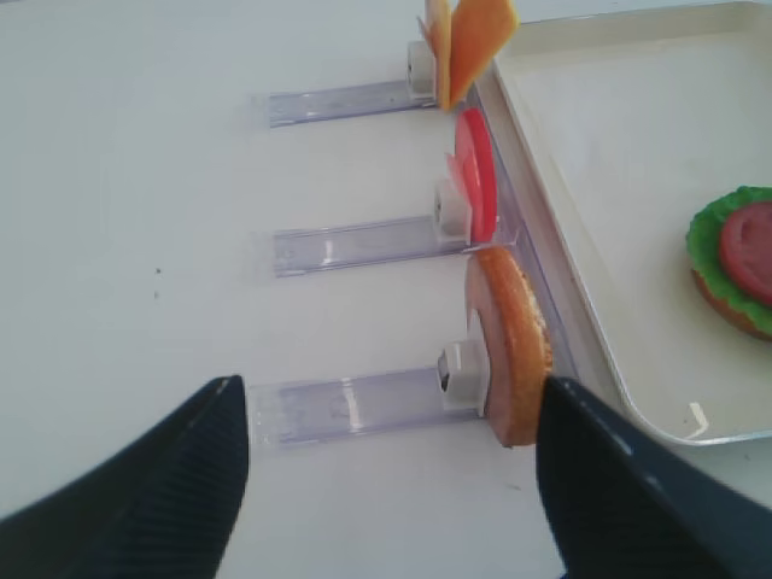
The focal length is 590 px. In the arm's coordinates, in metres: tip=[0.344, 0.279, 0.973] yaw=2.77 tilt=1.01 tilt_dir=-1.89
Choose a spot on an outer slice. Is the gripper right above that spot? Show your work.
Outer slice: at (499, 294)
Spot straight below the gripper: (422, 573)
Gap right in the image ≈ 0.041 m
Gap up in the image ≈ 0.091 m
Image right, in the arm's axes = (cos(yaw), sin(yaw)) = (cos(2.77), sin(2.77)) = (-0.932, 0.363)
Image up, in the arm's axes = (-sin(yaw), cos(yaw)) = (-0.363, -0.932)
Move = gap right × image right + gap up × image up = 0.041 × (-0.932, 0.363) + 0.091 × (-0.363, -0.932) = (-0.071, -0.070) m
New position = tip + move = (0.344, 0.279) + (-0.071, -0.070) = (0.273, 0.209) m
Distance to move = √((-0.071)² + (-0.070)²) = 0.100 m
Lined up (within 0.02 m)? 0.100 ≥ 0.02, so no
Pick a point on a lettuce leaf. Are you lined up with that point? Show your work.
Lettuce leaf: at (703, 235)
Spot straight below the gripper: (422, 573)
Gap right in the image ≈ 0.181 m
Gap up in the image ≈ 0.178 m
Image right, in the arm's axes = (cos(yaw), sin(yaw)) = (cos(2.77), sin(2.77)) = (-0.932, 0.363)
Image up, in the arm's axes = (-sin(yaw), cos(yaw)) = (-0.363, -0.932)
Move = gap right × image right + gap up × image up = 0.181 × (-0.932, 0.363) + 0.178 × (-0.363, -0.932) = (-0.233, -0.100) m
New position = tip + move = (0.344, 0.279) + (-0.233, -0.100) = (0.111, 0.179) m
Distance to move = √((-0.233)² + (-0.100)²) = 0.254 m
Lined up (within 0.02 m)? 0.254 ≥ 0.02, so no
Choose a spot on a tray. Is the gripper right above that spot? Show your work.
Tray: at (642, 111)
Spot straight below the gripper: (422, 573)
Gap right in the image ≈ 0.186 m
Gap up in the image ≈ 0.317 m
Image right, in the arm's axes = (cos(yaw), sin(yaw)) = (cos(2.77), sin(2.77)) = (-0.932, 0.363)
Image up, in the arm's axes = (-sin(yaw), cos(yaw)) = (-0.363, -0.932)
Move = gap right × image right + gap up × image up = 0.186 × (-0.932, 0.363) + 0.317 × (-0.363, -0.932) = (-0.288, -0.228) m
New position = tip + move = (0.344, 0.279) + (-0.288, -0.228) = (0.056, 0.051) m
Distance to move = √((-0.288)² + (-0.228)²) = 0.367 m
Lined up (within 0.02 m)? 0.367 ≥ 0.02, so no
